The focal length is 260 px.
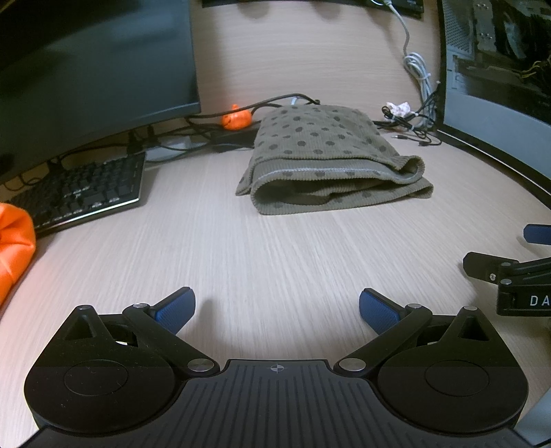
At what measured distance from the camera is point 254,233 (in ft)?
0.743

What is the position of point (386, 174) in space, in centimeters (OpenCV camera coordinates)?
(11.6, -5.4, 24.5)

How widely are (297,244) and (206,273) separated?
0.249 ft

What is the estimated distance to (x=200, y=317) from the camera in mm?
153

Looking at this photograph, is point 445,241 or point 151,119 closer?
point 445,241

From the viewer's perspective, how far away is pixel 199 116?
0.436 meters

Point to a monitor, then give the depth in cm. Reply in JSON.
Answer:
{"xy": [92, 62], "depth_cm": 26.4}

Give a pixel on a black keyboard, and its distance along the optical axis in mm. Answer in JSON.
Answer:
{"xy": [82, 193], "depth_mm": 283}

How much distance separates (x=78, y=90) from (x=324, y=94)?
1.518 ft

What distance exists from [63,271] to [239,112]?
37.7 cm

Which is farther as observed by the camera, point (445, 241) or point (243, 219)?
point (243, 219)

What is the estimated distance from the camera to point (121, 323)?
79mm

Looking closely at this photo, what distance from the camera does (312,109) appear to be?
35.7 cm

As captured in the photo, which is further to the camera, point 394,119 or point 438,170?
point 394,119

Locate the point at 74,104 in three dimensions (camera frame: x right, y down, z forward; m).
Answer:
(-0.329, -0.199, 0.289)

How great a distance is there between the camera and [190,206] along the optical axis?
0.279 metres

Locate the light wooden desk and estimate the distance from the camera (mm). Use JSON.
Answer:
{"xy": [275, 261], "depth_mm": 193}

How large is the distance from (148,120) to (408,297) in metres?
0.398

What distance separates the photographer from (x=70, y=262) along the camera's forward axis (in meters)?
0.205

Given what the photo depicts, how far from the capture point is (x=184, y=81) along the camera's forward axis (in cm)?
31.9
